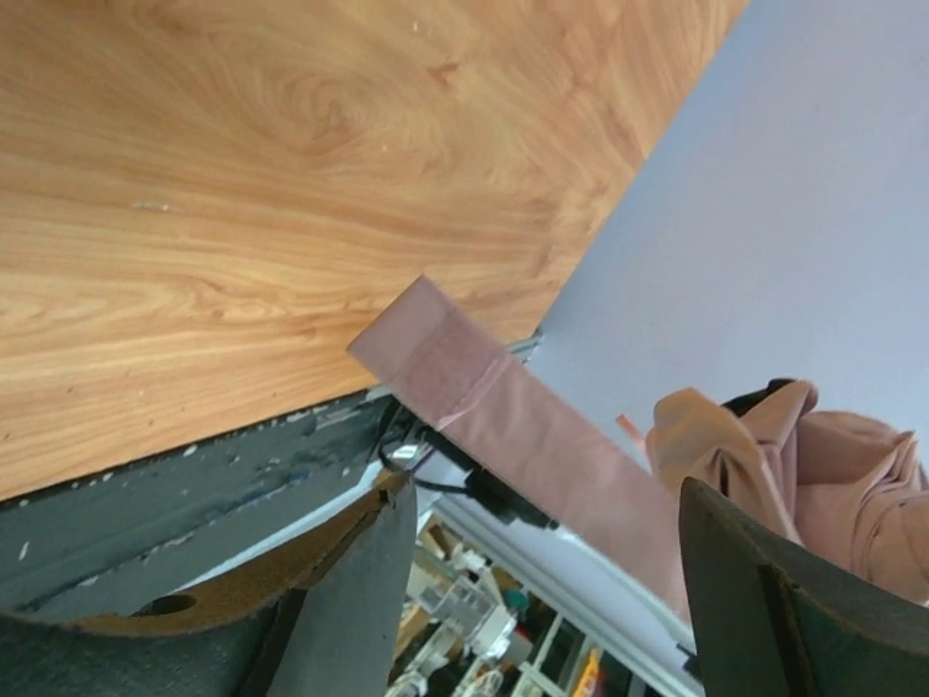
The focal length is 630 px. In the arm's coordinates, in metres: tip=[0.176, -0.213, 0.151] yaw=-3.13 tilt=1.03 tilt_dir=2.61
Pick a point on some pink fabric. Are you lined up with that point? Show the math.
Pink fabric: at (817, 468)
Spot straight below the gripper: (87, 110)
Offset right in the image ≈ 0.058 m
Offset up in the image ≈ -0.090 m
Image right, in the arm's axes = (cos(yaw), sin(yaw)) = (cos(-3.13), sin(-3.13)) = (-1.000, -0.012)
Image up, in the arm's axes = (-sin(yaw), cos(yaw)) = (0.012, -1.000)
Move = offset right × image right + offset up × image up = 0.058 × (-1.000, -0.012) + (-0.090) × (0.012, -1.000) = (-0.059, 0.089) m
Target = tip + move = (0.176, -0.213) + (-0.059, 0.089) = (0.117, -0.124) m
Length of the move = √((-0.059)² + 0.089²) = 0.107 m
Lined up (within 0.02 m)? 0.107 ≥ 0.02, so no
